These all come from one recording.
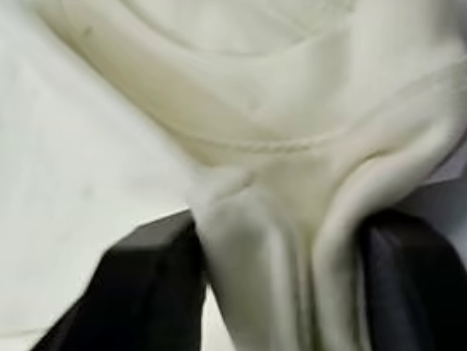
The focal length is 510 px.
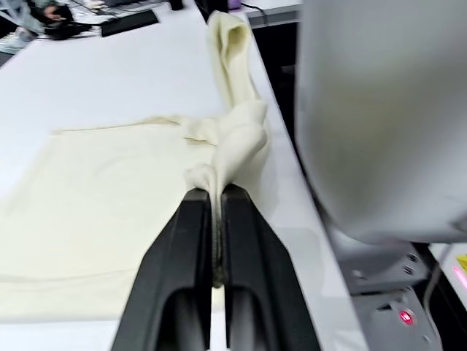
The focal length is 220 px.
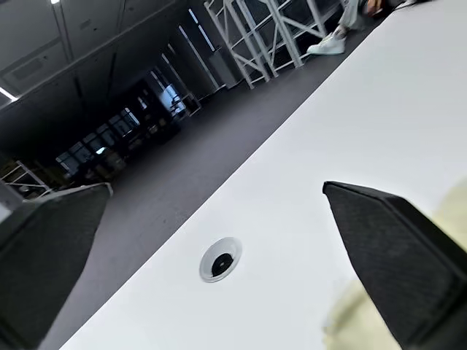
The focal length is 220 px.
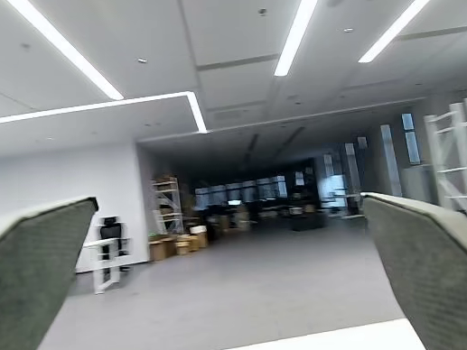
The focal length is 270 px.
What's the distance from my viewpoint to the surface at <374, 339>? approx. 43.8 centimeters
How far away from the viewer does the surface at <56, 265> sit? approx. 7.3 centimeters
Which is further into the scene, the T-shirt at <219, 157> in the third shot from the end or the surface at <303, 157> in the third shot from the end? the surface at <303, 157> in the third shot from the end
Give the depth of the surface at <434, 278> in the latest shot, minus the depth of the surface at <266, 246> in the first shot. -2.3 centimeters
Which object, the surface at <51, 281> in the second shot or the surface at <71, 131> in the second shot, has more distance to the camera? the surface at <71, 131> in the second shot
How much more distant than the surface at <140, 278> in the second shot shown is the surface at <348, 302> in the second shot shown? approx. 11.4 centimeters
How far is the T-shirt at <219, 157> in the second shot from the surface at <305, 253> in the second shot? approx. 15.2 centimeters
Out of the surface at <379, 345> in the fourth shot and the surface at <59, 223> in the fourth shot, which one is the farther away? the surface at <379, 345> in the fourth shot
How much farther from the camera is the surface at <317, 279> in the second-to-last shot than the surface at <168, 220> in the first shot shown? 11.3 centimeters
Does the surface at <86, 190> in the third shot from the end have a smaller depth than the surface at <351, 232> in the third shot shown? no
